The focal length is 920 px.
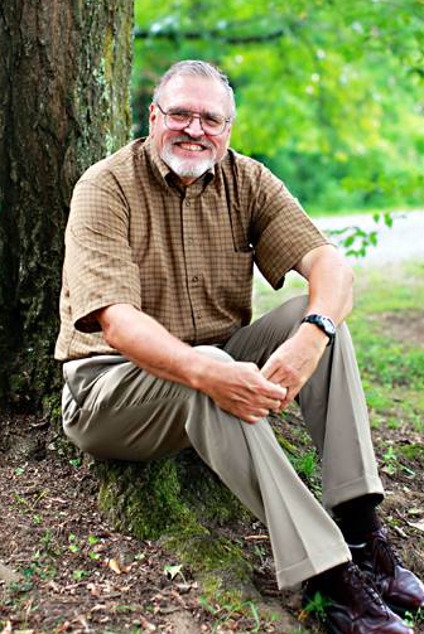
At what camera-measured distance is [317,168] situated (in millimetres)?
22617

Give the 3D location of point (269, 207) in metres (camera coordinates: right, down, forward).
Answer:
(0.21, -0.40, 3.29)

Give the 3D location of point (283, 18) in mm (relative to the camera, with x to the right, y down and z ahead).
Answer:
(957, -4025, 12108)

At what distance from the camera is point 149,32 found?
12144mm

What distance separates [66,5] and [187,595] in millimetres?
2139

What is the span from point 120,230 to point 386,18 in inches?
169

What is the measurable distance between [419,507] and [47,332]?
5.19 ft

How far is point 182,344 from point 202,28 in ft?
36.4

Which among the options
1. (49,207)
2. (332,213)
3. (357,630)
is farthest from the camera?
(332,213)

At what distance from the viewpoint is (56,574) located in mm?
2908

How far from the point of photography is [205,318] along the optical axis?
127 inches

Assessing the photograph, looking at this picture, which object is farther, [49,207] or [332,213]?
[332,213]

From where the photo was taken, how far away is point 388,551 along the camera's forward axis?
9.79 ft

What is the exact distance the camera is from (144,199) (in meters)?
3.12

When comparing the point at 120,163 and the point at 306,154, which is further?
the point at 306,154

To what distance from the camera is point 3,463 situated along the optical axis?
3381 mm

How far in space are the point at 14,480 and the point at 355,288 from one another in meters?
5.62

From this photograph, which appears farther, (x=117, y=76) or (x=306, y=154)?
(x=306, y=154)

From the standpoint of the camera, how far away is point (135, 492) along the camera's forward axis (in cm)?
316

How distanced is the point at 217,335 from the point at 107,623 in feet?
3.43

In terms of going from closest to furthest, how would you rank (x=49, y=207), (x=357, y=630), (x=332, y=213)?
(x=357, y=630)
(x=49, y=207)
(x=332, y=213)

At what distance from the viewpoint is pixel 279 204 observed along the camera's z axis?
329cm

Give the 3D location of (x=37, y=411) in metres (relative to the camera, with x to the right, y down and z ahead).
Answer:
(-0.66, 0.35, 3.52)
